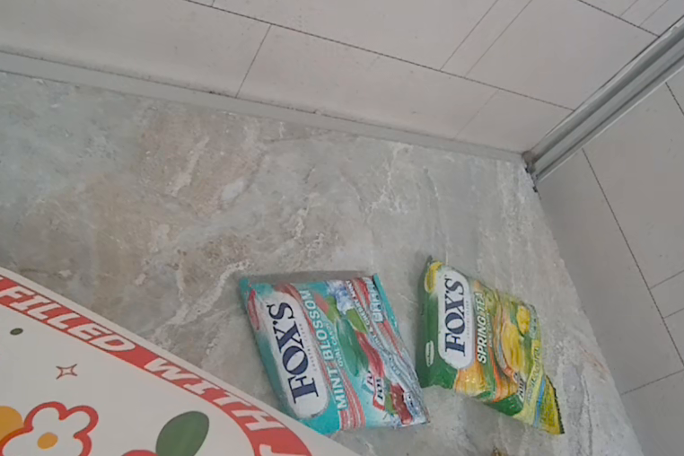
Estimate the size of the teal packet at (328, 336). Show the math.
Real size ≈ 13.0 cm
Opposite edges: (308, 275), (359, 426)
Size in pixels = √((359 - 308)² + (426 - 275)²) = 159 px
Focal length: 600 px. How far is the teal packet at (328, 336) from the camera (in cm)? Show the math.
Depth = focal length · real size / size in pixels = 600 · 13.0 / 159 = 49.1 cm
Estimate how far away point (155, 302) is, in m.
0.460
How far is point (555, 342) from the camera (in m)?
0.681
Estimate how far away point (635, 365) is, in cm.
75.3
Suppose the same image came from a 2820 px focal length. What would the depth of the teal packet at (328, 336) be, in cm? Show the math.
Depth = focal length · real size / size in pixels = 2820 · 13.0 / 159 = 230.6 cm
